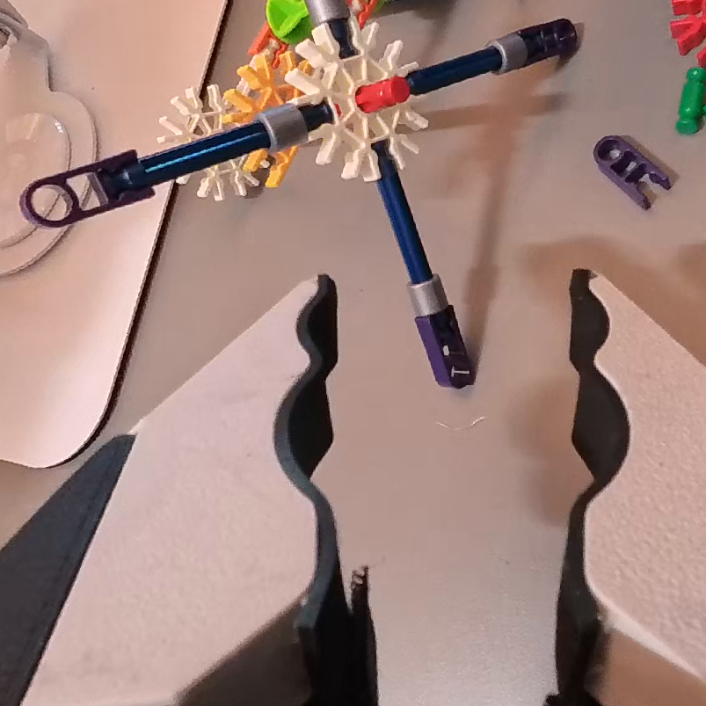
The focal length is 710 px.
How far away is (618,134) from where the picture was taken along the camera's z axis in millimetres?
195

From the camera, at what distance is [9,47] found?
14.38 inches

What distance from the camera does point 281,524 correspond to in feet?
0.266

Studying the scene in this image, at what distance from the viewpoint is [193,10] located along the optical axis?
308mm

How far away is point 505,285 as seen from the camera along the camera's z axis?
203 millimetres

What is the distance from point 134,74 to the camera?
1.039 ft

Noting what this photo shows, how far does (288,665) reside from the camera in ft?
0.234

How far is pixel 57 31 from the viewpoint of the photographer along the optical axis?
35.5 cm

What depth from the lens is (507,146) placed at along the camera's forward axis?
0.214m
